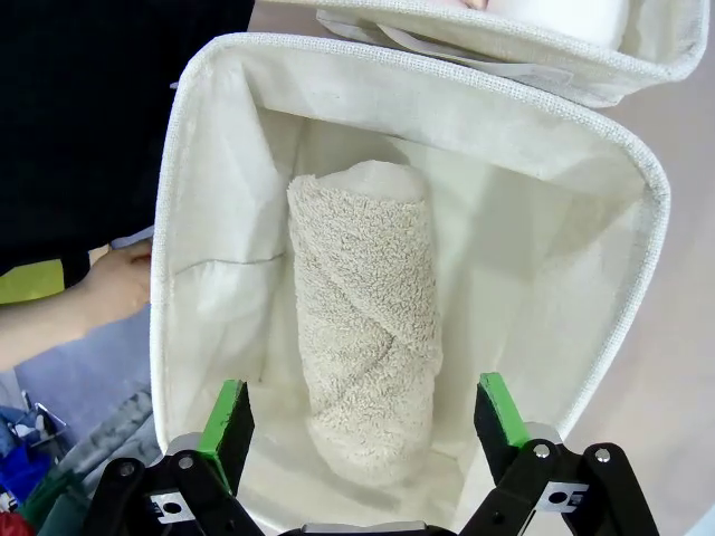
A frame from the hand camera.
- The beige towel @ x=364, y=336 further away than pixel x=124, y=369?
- no
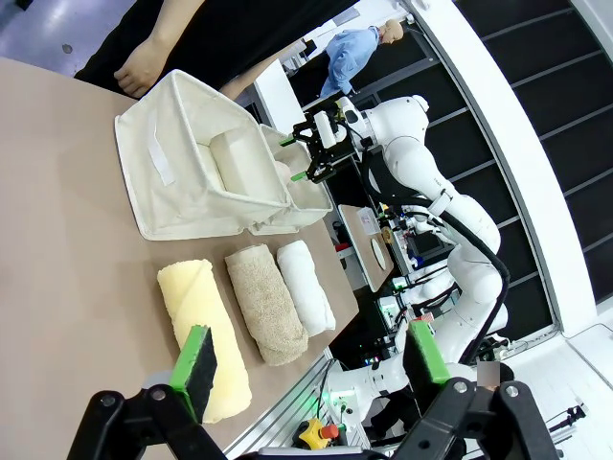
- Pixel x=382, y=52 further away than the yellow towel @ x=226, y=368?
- yes
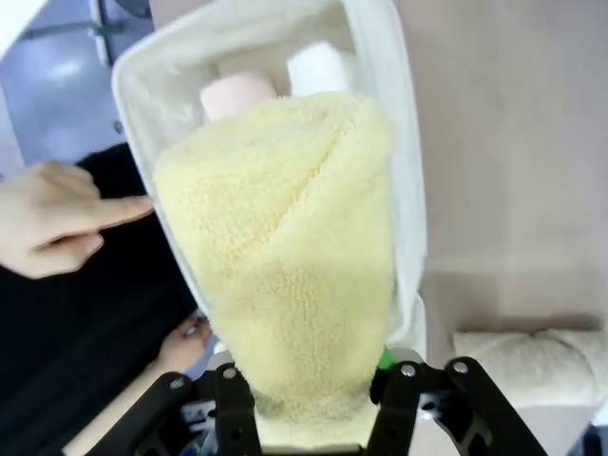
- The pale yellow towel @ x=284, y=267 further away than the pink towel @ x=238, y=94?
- no
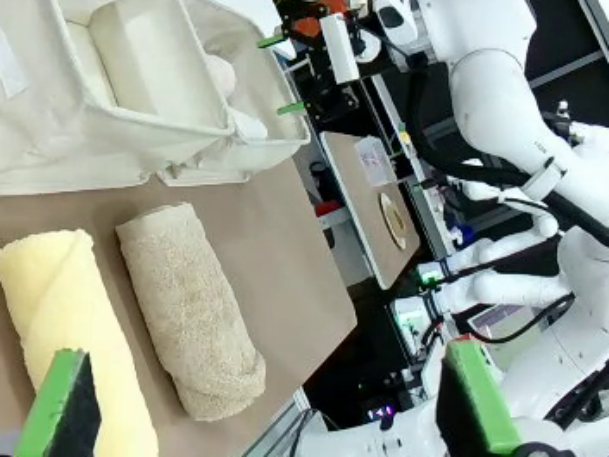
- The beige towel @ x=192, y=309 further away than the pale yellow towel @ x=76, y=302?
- yes
